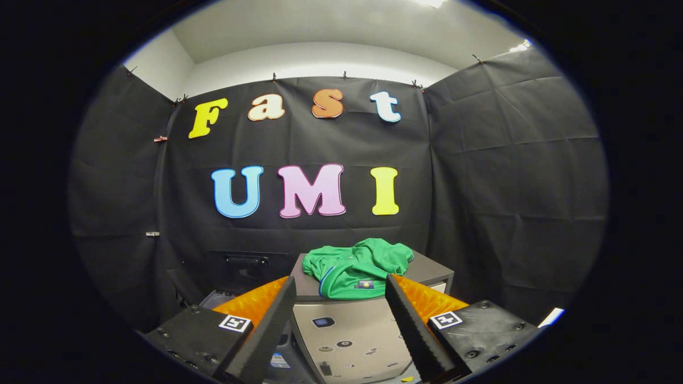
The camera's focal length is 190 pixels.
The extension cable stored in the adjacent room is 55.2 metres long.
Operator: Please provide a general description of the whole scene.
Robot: A gripper with two dark, orange-backed fingers faces a grey, box-shaped object with a green garment lying on top of it. Behind it, black fabric covers the walls, and large colourful letters spelling "Fast UMI" are mounted on it. A pale ceiling is visible above.
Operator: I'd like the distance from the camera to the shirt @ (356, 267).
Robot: Seen from the camera, the shirt @ (356, 267) lies at a depth of 37.5 centimeters.
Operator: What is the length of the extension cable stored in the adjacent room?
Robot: The extension cable is 55.2 metres long.
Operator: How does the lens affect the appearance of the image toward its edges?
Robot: The wide-angle lens produces a curved, fisheye-like view with dark vignetting around the edges.
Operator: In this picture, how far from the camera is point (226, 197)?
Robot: The camera sees point (226, 197) at a depth of 91.0 centimeters.
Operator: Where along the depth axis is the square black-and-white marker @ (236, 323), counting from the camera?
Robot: From the viewpoint of this photo, the square black-and-white marker @ (236, 323) is 5.5 centimeters away.
